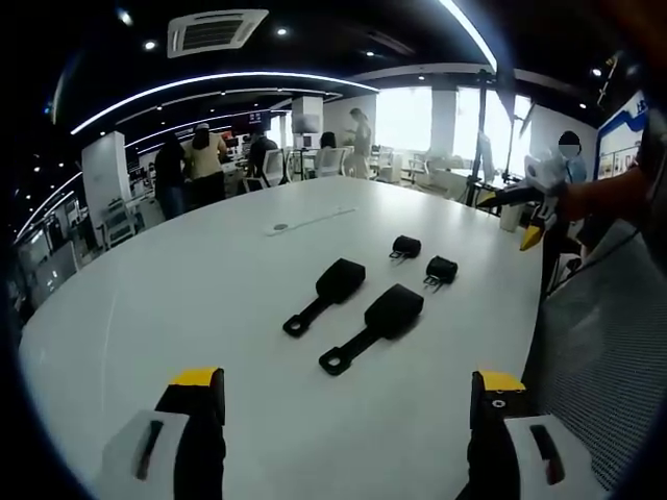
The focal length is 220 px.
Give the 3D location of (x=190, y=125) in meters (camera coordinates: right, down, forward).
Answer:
(-4.256, -3.863, 4.064)

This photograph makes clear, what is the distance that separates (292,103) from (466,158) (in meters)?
4.786

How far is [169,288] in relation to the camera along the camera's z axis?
12.47 inches

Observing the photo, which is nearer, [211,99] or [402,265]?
[402,265]

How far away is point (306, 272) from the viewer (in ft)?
1.227

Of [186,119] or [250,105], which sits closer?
[186,119]

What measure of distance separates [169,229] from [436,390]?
2.777 feet

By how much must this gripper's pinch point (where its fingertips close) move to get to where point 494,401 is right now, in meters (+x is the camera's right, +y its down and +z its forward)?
(0.058, -0.002, -0.055)

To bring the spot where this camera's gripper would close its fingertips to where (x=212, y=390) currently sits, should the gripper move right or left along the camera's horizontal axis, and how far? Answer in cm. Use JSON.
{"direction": "left", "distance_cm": 5.9}

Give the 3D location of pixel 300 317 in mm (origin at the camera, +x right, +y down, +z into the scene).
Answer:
(-56, 69, 278)

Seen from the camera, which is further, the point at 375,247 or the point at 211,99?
the point at 211,99

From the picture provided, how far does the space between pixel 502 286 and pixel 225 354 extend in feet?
1.505

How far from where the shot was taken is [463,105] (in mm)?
3170

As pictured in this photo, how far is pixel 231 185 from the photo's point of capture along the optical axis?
7.464 ft

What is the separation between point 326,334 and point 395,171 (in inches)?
161.50

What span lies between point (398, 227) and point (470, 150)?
433.5cm

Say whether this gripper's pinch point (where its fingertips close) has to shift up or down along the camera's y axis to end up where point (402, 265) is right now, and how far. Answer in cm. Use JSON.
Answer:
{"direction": "up", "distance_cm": 5.7}

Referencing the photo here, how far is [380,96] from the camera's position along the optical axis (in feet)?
14.295

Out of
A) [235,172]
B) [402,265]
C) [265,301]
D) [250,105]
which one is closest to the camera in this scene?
[265,301]

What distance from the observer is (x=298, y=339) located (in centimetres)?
25.3

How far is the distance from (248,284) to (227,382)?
0.587ft

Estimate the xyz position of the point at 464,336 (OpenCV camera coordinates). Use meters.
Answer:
(0.159, 0.095, 0.248)

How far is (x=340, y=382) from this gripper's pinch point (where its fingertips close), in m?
0.110

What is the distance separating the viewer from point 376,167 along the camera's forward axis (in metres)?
3.934

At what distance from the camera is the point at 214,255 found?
42.2 cm

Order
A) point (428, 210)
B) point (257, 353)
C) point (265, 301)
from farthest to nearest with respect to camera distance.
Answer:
point (428, 210), point (265, 301), point (257, 353)

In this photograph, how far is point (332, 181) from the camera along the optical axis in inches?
42.47
